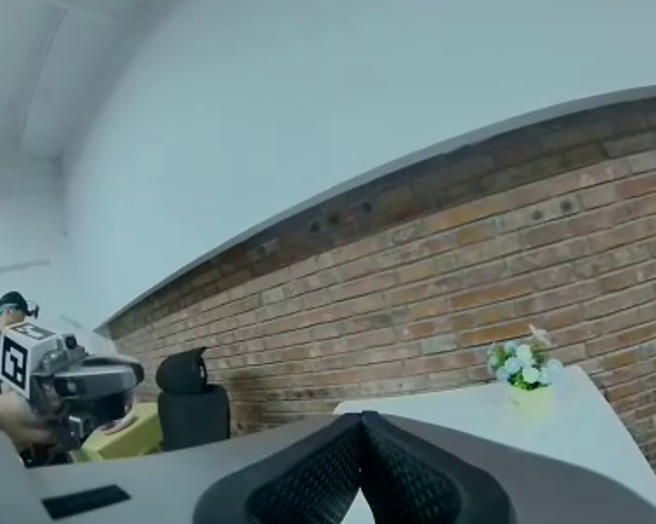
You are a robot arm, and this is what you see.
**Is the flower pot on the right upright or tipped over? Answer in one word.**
Upright

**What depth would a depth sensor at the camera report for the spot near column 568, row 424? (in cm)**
36.4 cm

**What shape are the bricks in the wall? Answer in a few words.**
Long, thin rectangles

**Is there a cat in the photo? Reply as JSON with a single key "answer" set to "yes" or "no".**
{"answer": "no"}

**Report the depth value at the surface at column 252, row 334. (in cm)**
108.1 cm

